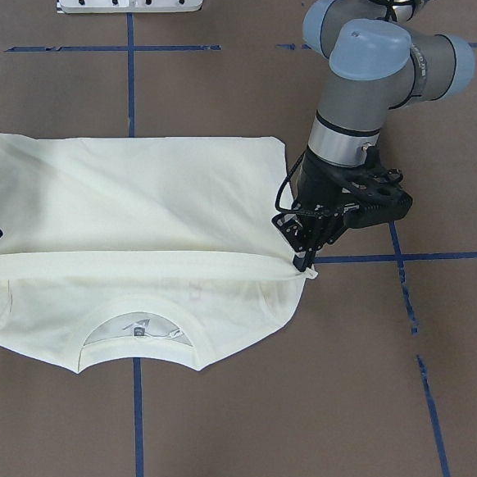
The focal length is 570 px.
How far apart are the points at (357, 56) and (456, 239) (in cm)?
44.4
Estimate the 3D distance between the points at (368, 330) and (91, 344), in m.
0.394
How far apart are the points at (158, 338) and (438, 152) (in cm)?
55.5
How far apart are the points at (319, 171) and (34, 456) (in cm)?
50.6
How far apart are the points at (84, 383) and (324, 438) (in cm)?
32.6
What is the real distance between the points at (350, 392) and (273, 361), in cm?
11.1
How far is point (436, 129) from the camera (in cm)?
96.3
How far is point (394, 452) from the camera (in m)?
0.740
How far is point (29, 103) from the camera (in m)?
0.940
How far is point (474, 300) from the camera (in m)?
0.840
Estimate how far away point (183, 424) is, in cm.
74.7
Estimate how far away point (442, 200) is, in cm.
90.6
